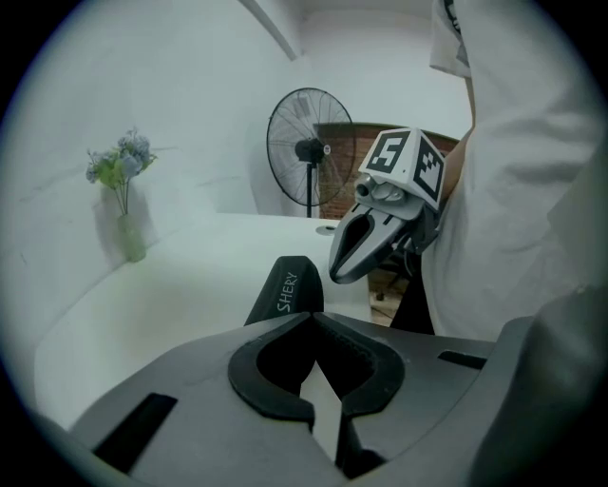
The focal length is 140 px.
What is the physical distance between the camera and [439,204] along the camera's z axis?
0.394 feet

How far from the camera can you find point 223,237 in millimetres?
371

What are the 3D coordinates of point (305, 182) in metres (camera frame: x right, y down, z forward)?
(-0.018, -0.478, 1.080)

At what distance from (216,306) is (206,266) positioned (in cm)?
11.6

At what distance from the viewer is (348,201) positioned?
1.748 m

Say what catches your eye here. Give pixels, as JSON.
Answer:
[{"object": "case", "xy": [289, 291]}]

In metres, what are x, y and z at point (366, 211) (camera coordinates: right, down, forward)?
(0.077, -0.041, 0.179)

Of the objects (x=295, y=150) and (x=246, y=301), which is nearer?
(x=246, y=301)

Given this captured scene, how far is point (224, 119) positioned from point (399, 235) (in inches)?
32.83

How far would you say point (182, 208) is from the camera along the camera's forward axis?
1.382 feet

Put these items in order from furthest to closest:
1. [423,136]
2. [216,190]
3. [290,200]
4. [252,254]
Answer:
1. [290,200]
2. [216,190]
3. [252,254]
4. [423,136]

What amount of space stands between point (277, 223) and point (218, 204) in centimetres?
35.8

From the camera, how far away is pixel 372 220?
16.3 cm

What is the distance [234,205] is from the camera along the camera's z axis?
0.687 m

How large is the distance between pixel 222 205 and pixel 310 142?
2.197 feet

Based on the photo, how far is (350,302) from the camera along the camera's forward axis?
0.607ft

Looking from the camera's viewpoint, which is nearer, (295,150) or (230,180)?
(230,180)

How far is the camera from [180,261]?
0.267 metres
